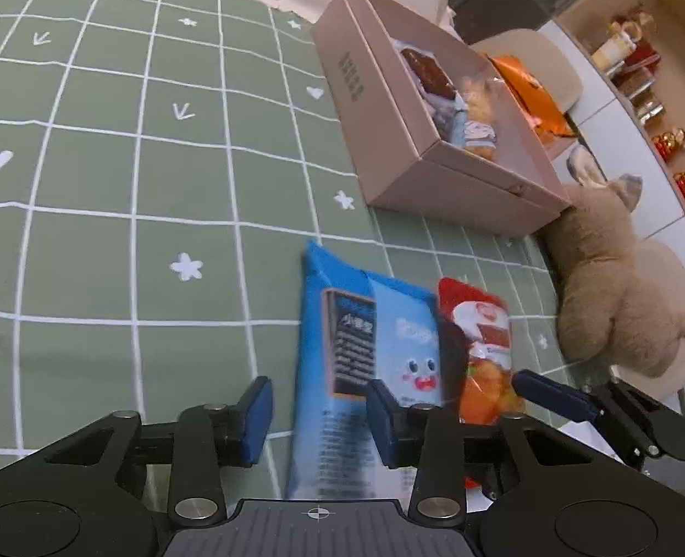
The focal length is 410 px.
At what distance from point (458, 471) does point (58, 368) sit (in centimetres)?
13.7

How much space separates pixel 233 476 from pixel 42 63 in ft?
0.781

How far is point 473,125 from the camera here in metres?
0.301

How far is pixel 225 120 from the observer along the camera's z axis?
0.733 feet

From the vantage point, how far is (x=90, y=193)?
0.158 meters

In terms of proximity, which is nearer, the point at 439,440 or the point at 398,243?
the point at 439,440

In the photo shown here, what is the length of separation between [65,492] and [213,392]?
0.103 m

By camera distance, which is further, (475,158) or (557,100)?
(557,100)

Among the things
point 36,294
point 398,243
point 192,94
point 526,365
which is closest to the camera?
point 36,294

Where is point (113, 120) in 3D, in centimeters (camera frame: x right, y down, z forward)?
(-11.7, -8.4, 17.9)

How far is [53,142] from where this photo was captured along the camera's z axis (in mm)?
154

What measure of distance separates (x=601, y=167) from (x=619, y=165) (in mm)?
62

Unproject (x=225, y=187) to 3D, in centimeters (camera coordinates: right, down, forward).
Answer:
(-6.0, -4.7, 20.3)

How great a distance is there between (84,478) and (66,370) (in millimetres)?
86

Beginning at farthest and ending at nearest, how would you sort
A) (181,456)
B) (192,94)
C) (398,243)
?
(398,243) > (192,94) > (181,456)

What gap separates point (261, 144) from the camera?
0.231 m

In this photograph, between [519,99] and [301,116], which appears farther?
[519,99]

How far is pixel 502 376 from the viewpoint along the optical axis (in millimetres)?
235

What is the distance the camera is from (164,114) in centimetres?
19.9

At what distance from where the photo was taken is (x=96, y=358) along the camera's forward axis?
0.133 metres

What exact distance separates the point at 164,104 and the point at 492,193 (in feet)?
0.741

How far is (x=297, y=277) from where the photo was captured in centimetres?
20.5

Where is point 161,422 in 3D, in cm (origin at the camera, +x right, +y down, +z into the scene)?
(-6.8, 5.4, 13.8)
